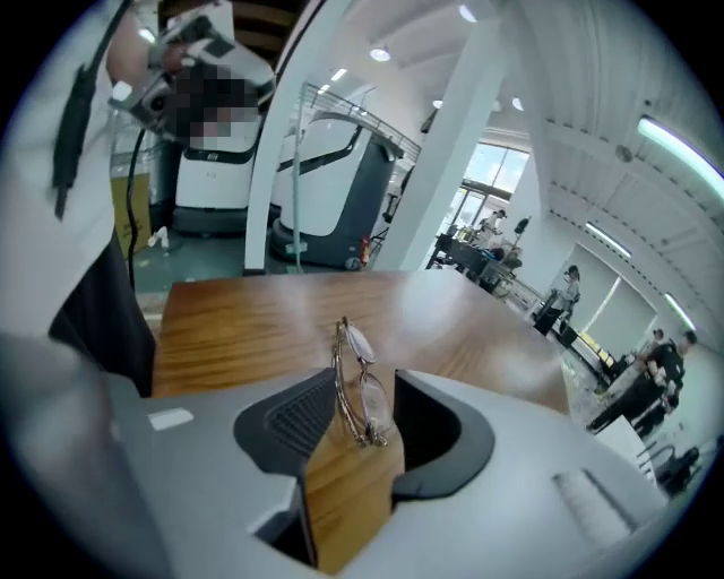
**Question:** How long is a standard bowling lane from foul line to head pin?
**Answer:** About 18.3 metres (60 feet).

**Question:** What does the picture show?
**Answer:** A fisheye view of a gripper reaching toward a pair of glasses on a wooden table in a large, bright workspace.

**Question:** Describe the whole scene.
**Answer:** A pair of eyeglasses rests on a shiny brown wooden table, between the black jaws of a gripper in the foreground. A person in a light top stands at the left, near large white and dark grey machines. Several other people are in the background of a bright, white room with ceiling lights and tall windows.

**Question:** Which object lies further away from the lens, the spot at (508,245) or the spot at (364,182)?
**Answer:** spot at (508,245)

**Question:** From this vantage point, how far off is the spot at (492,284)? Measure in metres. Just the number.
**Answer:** 1.956

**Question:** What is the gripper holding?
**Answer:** It doesn't appear to be holding anything yet; its open jaws are on either side of a pair of glasses.

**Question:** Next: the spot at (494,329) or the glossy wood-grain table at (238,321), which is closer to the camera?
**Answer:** glossy wood-grain table at (238,321)

